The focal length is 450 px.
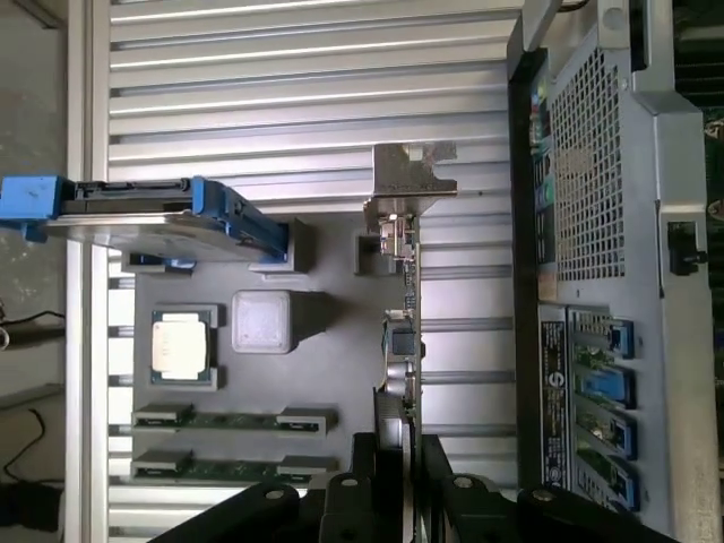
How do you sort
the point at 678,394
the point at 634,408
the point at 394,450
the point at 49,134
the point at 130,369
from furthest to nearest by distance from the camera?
the point at 49,134, the point at 130,369, the point at 634,408, the point at 678,394, the point at 394,450

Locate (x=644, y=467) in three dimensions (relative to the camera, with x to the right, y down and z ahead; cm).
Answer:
(11.2, 7.6, 17.4)

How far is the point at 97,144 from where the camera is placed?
36.6 cm

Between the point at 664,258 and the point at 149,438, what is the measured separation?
1.119 feet

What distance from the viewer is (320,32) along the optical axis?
349mm

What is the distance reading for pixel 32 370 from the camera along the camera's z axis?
1.15 m

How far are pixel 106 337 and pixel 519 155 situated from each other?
13.62 inches

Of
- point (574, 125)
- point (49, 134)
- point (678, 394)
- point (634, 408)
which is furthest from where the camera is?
point (49, 134)

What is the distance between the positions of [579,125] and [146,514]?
0.41 m

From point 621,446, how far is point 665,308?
2.70 inches

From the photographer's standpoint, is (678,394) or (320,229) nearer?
(678,394)

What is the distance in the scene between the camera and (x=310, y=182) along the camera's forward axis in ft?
1.13

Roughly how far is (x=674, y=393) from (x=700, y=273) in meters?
0.04

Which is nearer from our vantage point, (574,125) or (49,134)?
(574,125)

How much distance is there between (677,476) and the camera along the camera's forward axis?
155 millimetres

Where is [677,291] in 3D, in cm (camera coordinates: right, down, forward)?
(11.3, 0.5, 15.8)

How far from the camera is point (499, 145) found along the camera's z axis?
32.9cm

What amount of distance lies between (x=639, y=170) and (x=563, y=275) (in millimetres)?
93

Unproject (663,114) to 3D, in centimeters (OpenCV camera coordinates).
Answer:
(11.0, -5.9, 16.1)

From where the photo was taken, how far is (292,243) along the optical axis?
0.30m

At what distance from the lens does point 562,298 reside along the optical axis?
0.846 ft

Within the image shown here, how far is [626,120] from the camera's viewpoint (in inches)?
7.20

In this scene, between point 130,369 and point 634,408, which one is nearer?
point 634,408
